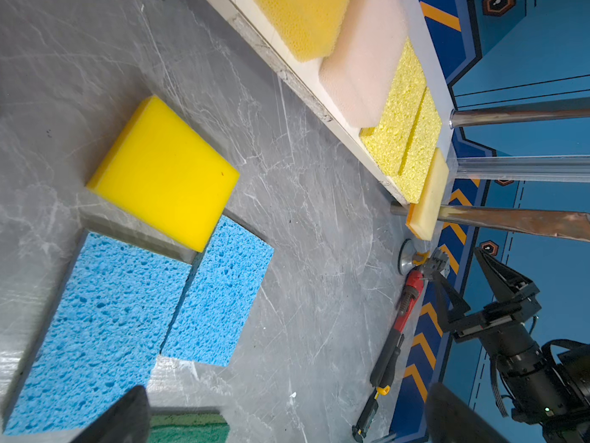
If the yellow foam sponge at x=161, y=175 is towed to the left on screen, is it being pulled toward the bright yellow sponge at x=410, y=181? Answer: no
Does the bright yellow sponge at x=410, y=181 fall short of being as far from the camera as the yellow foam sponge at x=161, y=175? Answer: no
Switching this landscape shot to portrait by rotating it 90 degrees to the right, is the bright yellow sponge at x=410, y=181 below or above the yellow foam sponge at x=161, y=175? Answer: below
